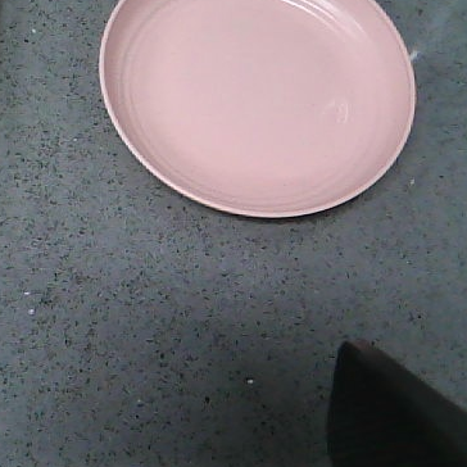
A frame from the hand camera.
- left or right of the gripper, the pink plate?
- Right
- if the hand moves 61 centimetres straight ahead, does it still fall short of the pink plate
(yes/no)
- No
